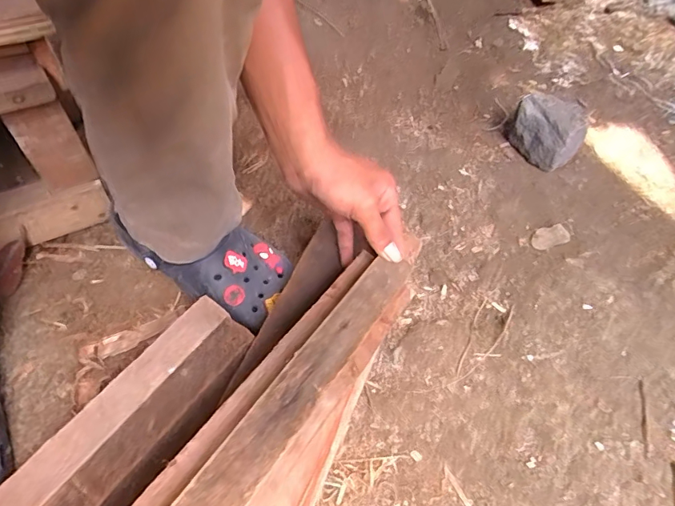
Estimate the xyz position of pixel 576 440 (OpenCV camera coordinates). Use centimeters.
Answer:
(23.2, 18.2, 44.7)

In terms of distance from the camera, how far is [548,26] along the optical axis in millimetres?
891

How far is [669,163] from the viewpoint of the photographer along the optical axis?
68.0 cm

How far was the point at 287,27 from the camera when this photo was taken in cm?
37.1

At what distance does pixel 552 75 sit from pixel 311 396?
73.8 centimetres

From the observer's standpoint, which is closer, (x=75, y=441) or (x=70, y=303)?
(x=75, y=441)

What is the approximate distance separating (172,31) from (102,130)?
0.406 ft

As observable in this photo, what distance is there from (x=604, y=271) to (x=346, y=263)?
32.6 cm

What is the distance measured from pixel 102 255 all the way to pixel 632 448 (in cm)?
59.3

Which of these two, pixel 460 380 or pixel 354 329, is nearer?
pixel 354 329

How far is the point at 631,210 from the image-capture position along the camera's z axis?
63.1 cm

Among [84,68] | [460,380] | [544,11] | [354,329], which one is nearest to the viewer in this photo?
[84,68]

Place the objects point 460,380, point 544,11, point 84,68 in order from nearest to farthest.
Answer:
1. point 84,68
2. point 460,380
3. point 544,11

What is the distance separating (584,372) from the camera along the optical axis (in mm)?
487

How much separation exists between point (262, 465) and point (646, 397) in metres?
0.42

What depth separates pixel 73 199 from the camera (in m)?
0.51

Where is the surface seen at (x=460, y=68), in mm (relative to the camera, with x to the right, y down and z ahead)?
(220, -329, 824)

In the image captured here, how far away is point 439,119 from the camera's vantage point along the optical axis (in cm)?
72.5

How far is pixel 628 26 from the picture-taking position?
3.093ft

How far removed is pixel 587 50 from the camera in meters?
0.87

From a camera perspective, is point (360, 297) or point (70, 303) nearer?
point (360, 297)

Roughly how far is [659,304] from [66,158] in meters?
0.68

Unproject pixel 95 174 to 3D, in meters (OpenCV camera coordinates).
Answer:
(-0.266, -0.087, 0.511)
